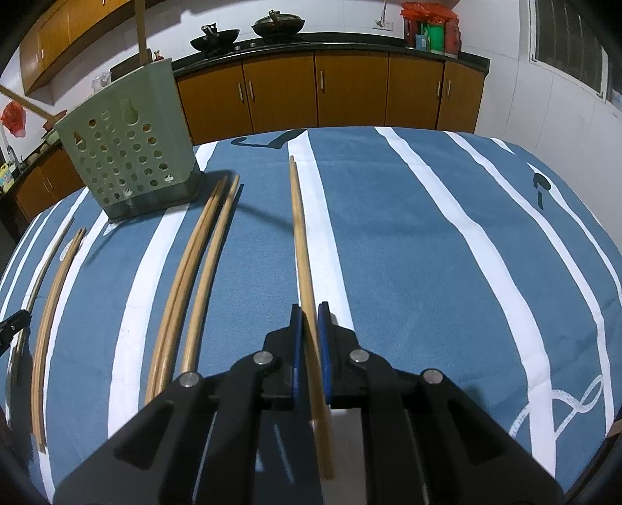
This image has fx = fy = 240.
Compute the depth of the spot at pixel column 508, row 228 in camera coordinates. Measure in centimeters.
16.9
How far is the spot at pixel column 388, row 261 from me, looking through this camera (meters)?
0.153
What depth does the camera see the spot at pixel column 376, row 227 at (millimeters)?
174
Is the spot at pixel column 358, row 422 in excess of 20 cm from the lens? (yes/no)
No
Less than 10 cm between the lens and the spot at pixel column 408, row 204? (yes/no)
No
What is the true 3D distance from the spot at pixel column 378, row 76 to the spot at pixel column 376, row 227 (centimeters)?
132.3
